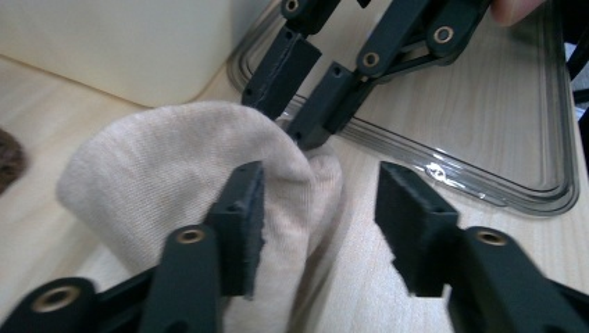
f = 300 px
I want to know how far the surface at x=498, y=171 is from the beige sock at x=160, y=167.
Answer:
6.6 in
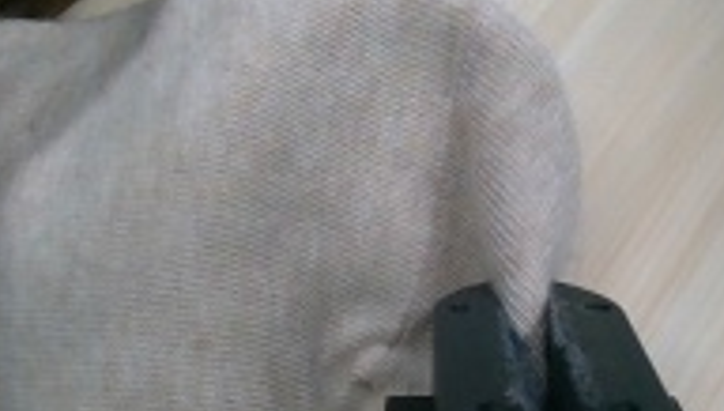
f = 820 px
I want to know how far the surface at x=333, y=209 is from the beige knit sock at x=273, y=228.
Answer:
0.3 in
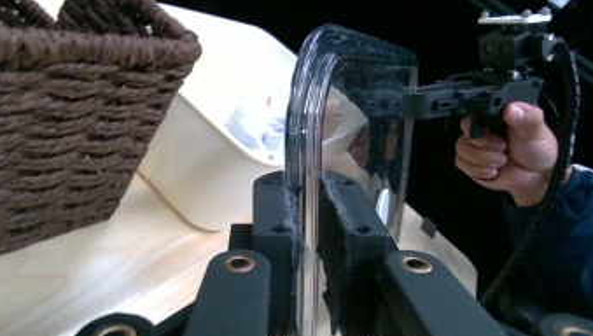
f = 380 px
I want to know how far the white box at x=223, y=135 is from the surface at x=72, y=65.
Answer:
4.3 in
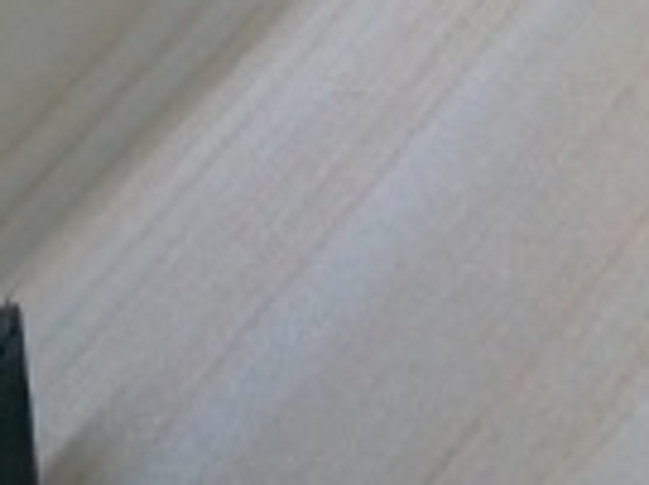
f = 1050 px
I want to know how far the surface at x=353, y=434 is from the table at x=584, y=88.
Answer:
2.1 in
